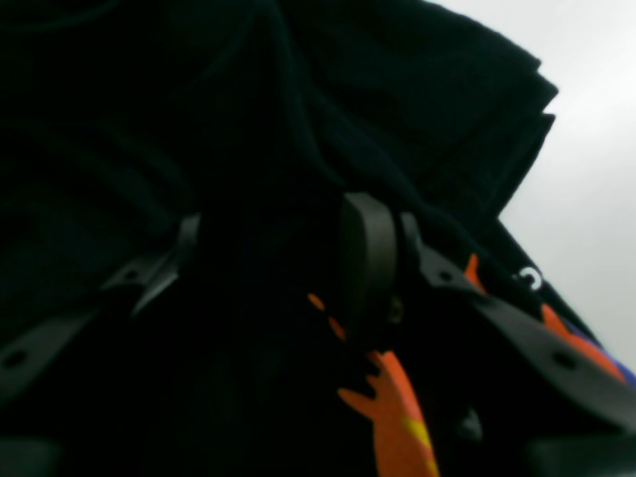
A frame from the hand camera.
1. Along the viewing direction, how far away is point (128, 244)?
Roughly 112 millimeters.
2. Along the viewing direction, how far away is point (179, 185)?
Roughly 116 millimeters.
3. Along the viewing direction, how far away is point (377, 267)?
Roughly 85 millimeters.
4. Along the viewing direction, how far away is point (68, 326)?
Roughly 62 millimeters.
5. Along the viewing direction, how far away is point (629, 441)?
Roughly 44 millimeters.
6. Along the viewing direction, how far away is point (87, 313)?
Roughly 66 millimeters.
